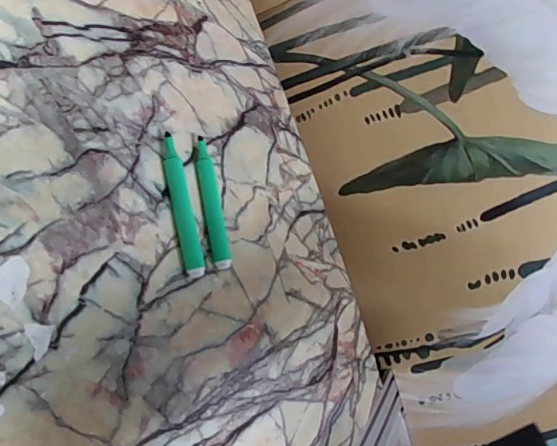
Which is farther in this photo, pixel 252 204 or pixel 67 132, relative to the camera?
pixel 252 204

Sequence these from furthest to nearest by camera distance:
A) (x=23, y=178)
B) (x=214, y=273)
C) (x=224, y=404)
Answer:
(x=214, y=273) > (x=224, y=404) > (x=23, y=178)

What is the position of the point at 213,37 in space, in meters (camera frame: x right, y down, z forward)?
(-0.073, -0.211, 0.579)

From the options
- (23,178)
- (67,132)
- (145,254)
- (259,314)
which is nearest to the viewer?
(23,178)

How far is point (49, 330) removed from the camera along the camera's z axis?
0.287 meters

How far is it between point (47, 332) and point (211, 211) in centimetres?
20.4

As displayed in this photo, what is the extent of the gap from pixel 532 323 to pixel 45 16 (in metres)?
0.728

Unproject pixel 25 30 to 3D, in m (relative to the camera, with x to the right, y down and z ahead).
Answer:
(-0.177, -0.136, 0.325)

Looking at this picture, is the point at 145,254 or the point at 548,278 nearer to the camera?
the point at 145,254

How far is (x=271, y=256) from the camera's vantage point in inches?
21.94

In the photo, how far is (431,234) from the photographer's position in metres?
0.749

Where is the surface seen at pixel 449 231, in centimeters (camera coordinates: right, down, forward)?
(24.4, 1.1, 73.9)

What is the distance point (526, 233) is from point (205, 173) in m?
0.477

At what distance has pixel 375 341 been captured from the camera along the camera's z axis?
0.809 m

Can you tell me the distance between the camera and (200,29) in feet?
1.818

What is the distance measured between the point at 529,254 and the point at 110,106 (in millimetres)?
593

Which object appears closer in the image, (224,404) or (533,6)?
(224,404)

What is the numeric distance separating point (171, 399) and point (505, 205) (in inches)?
21.37

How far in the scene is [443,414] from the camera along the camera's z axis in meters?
0.793

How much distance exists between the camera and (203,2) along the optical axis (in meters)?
0.578

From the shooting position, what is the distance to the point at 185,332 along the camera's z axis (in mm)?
398

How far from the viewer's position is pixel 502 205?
703 mm

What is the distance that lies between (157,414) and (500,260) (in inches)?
21.84
